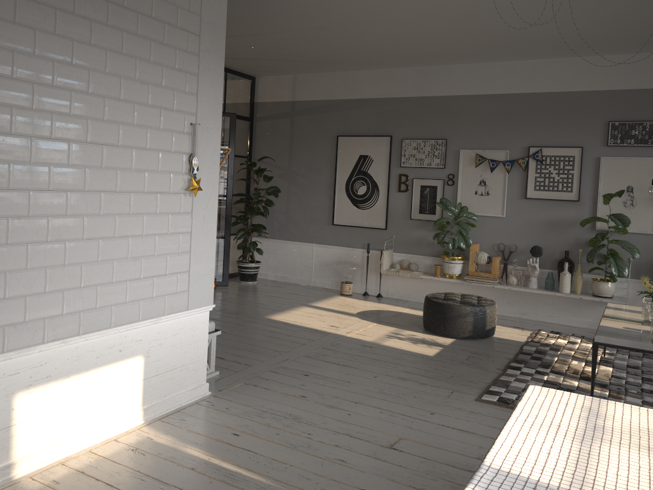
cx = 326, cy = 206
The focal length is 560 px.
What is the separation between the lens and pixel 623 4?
456cm

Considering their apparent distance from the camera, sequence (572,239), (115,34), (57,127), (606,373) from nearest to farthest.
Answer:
1. (57,127)
2. (115,34)
3. (606,373)
4. (572,239)

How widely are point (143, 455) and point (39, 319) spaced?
2.84 feet

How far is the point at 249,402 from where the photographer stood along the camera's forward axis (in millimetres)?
3604

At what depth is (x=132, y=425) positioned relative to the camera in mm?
3148

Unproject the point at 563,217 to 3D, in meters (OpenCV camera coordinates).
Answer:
(2.68, 0.12, 6.38)

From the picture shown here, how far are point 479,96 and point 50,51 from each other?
209 inches

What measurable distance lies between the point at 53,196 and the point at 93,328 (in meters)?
0.72

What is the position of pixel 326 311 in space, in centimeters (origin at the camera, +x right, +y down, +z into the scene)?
(0, 119, 641)

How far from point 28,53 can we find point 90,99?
36 cm

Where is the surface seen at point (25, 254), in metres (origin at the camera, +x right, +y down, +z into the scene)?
(-1.35, 0.21, 2.53)

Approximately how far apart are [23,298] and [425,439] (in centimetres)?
224

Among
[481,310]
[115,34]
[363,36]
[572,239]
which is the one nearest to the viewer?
[115,34]

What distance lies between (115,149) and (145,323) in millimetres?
992

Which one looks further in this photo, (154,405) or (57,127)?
(154,405)

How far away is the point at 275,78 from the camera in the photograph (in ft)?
27.3

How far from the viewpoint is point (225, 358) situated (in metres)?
4.47

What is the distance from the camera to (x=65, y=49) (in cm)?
264

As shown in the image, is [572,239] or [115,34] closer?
[115,34]

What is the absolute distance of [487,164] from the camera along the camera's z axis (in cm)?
677

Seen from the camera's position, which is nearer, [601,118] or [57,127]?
[57,127]

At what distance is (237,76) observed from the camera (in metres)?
8.14

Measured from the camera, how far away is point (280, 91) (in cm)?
827
